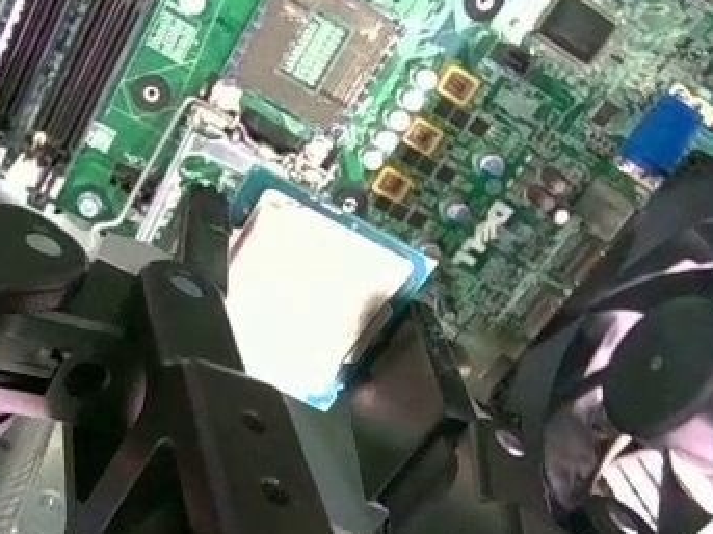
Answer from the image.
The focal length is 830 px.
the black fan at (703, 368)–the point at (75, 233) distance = 19.9 cm.
